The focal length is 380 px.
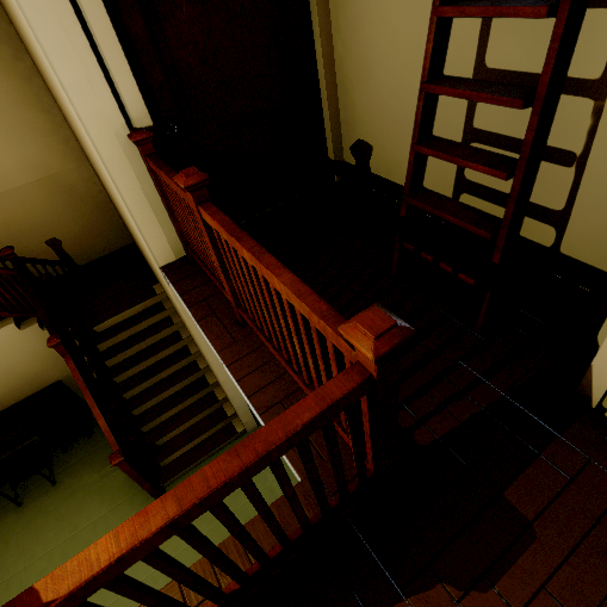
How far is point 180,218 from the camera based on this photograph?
2.82 metres

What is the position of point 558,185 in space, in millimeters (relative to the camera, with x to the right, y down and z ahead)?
(1472, -683, 2176)

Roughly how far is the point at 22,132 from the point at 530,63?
5917mm

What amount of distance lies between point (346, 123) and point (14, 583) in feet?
20.5

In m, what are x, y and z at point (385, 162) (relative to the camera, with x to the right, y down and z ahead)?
(0.72, -1.24, 3.31)

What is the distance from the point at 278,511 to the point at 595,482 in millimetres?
1361

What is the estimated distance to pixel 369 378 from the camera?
3.52 ft

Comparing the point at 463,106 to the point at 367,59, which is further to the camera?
the point at 367,59

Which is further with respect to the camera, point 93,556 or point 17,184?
point 17,184

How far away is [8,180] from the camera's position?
5.24 m

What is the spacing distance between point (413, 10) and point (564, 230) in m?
1.68

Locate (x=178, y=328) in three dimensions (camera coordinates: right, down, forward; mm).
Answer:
(-1812, 355, 5544)

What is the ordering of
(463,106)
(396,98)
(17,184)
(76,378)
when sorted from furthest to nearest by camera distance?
(17,184), (76,378), (396,98), (463,106)

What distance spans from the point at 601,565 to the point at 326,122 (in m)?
3.51

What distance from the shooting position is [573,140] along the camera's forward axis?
2.00 meters

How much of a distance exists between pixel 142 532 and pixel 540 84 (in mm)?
2005

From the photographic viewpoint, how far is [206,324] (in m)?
2.69

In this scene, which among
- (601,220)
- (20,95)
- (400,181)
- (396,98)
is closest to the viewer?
(601,220)

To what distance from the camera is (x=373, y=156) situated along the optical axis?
340 cm

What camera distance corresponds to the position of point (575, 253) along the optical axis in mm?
2299

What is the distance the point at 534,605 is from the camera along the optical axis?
1386 millimetres

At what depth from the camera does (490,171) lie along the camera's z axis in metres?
1.76

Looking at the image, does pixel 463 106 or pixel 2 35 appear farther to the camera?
pixel 2 35
